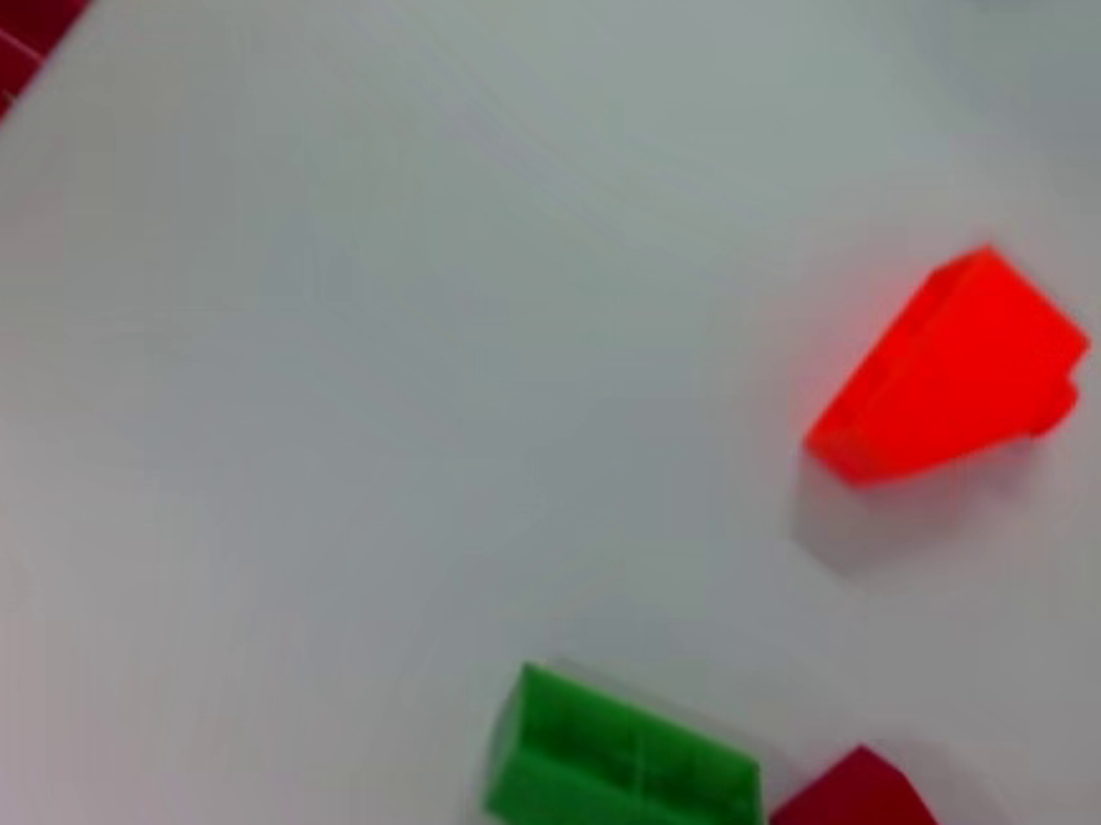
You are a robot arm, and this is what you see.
1. Depth to the red block located at x=945, y=368, please.
It's roughly 19.2 cm from the lens.
2. What does the red block located at x=945, y=368 measure across?
2.2 cm
3. Roughly how long would you say the red block located at x=945, y=368 is?
I'd guess 3.1 cm.
